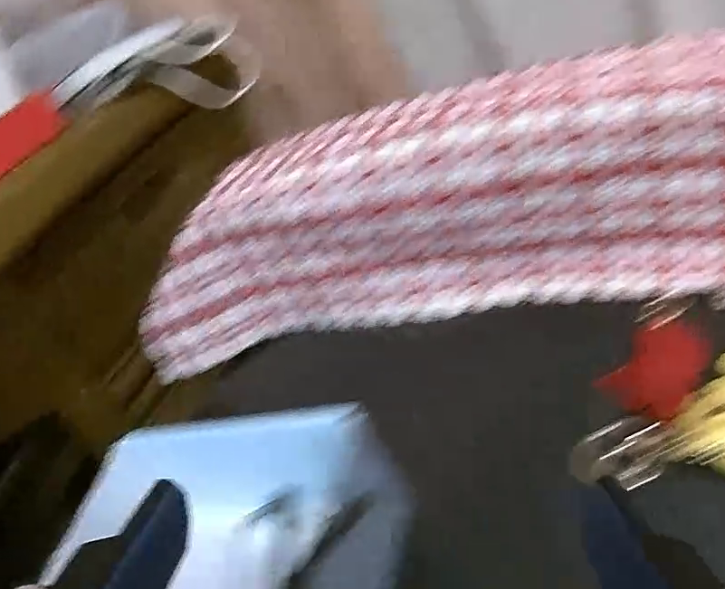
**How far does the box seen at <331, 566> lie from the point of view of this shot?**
~0.186 metres

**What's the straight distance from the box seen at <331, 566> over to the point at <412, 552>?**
~0.067 metres

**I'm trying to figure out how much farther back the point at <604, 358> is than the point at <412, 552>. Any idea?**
~0.047 metres

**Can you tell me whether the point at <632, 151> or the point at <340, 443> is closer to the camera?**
the point at <340, 443>

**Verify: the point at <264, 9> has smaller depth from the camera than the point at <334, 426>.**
no

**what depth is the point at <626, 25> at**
~0.657 metres

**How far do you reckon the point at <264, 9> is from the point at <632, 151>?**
~0.583 metres

